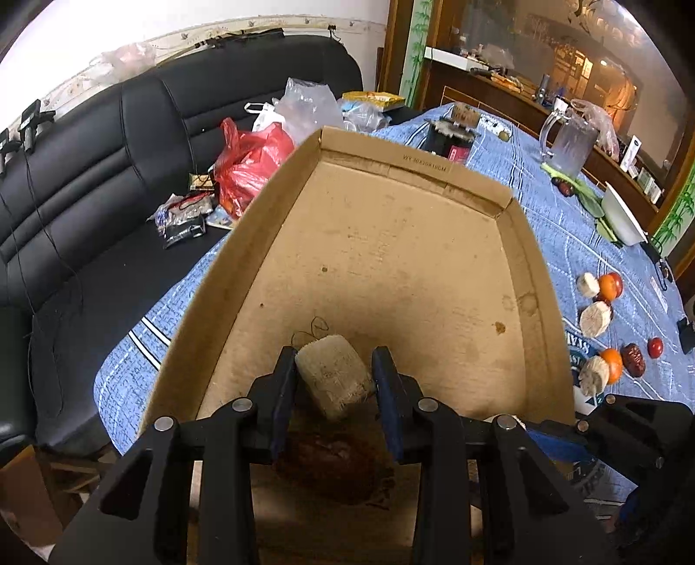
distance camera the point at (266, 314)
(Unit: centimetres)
14.1cm.
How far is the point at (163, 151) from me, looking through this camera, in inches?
25.0in.
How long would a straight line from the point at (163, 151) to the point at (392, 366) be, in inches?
35.4in.
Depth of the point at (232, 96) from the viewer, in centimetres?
70.8cm.
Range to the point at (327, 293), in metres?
0.155m.
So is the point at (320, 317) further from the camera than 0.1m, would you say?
Yes.
